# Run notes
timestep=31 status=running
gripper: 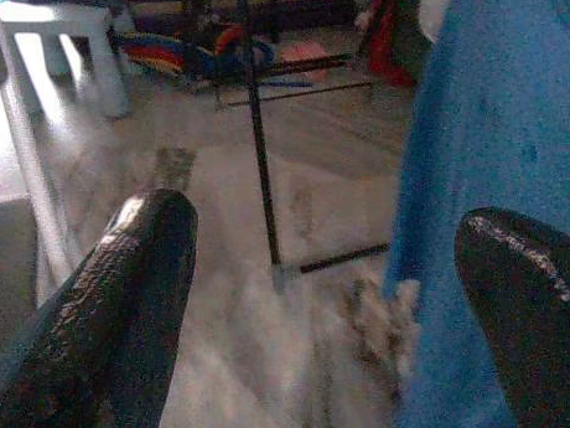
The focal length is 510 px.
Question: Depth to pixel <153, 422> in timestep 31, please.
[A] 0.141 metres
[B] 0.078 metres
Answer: B

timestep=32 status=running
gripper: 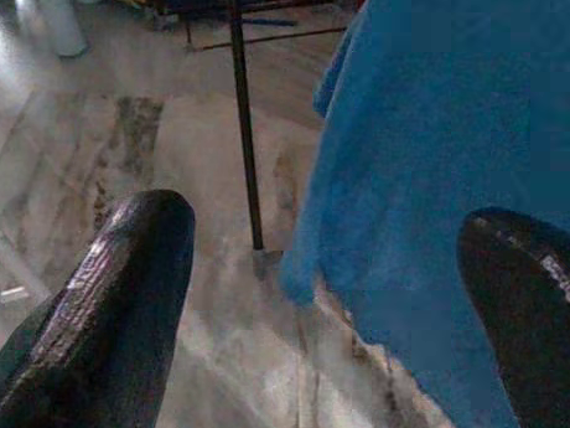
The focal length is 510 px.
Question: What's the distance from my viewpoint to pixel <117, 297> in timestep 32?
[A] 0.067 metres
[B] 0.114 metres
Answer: A

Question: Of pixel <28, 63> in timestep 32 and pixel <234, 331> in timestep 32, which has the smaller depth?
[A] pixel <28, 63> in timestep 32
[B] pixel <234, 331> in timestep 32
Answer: B

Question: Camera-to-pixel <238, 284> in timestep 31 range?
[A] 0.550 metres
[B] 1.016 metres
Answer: B

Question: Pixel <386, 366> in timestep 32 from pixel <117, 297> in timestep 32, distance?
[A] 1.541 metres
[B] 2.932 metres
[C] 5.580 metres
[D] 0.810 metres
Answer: D

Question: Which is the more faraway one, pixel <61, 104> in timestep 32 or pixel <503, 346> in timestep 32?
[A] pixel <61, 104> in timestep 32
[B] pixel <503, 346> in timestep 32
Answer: A

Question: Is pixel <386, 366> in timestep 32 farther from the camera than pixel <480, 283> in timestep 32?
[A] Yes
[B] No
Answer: A

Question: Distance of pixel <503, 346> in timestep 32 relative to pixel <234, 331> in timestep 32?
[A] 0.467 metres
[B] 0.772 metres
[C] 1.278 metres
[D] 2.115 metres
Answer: B

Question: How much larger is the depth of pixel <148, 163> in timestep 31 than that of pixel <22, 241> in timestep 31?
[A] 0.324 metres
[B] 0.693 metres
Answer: B

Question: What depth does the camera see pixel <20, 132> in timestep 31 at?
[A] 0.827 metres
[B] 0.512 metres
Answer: B

